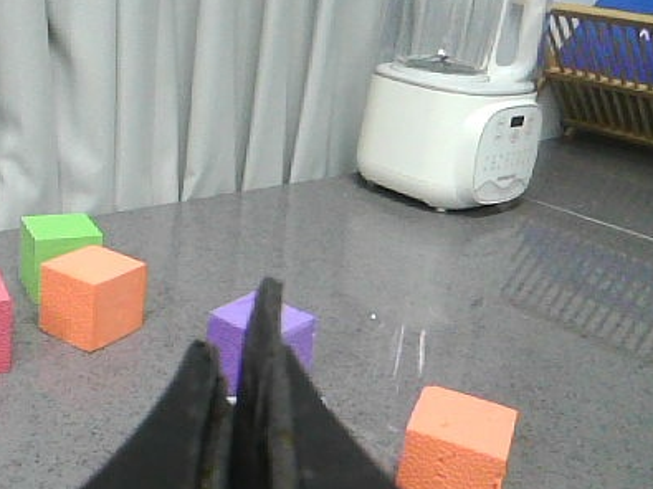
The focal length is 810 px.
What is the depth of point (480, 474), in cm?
47.4
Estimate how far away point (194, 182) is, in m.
1.034
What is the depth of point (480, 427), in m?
0.496
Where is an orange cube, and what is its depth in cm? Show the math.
Position in the image: (457, 440)
Endpoints: (403, 450), (504, 475)
Apparent span = sqrt((504 - 403)**2 + (475 - 450)**2) = 104 px
Real span ~ 5.8 cm
Distance = focal length * real span / apparent span = 810 * 5.8 / 104 = 45.2 cm
